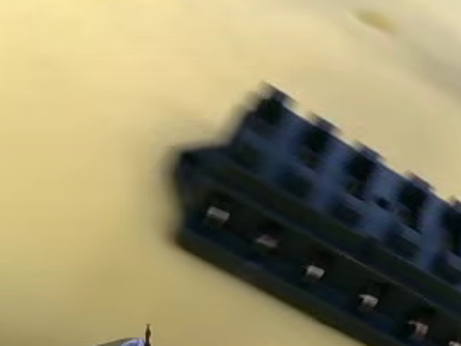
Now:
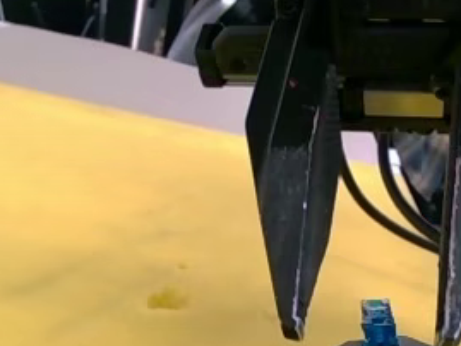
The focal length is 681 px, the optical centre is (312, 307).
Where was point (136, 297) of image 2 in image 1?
[347, 5]
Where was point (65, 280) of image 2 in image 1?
out of view
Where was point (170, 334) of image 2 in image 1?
[376, 50]
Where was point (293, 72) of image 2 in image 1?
out of view
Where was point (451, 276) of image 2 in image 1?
moved
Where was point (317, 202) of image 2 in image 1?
moved
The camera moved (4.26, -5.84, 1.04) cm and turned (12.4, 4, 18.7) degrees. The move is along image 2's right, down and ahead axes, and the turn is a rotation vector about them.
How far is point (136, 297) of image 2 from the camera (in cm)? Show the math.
Match in image 1: (347, 5)
Lens distortion: small
With the camera's turn undone = (347, 5) rotated by (-12.4, -4, -18.7) degrees = (230, 177)
Disparity in y = 177 − 297 = -120 px
Pixels from centre = 177 − 307 = -130 px
Depth = (focal length × move down − pixels from centre × move ahead) ÷ disparity = (681 × (-5.84) − (-130) × 1.04) ÷ (-120) = (-3977.04 − (-135.2)) ÷ (-120) = -3841.84 ÷ (-120) = 32.0 cm
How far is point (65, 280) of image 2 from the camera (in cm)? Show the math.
Match in image 1: out of view, so can't triangulate
Depth by eye ≈ 31.2 cm
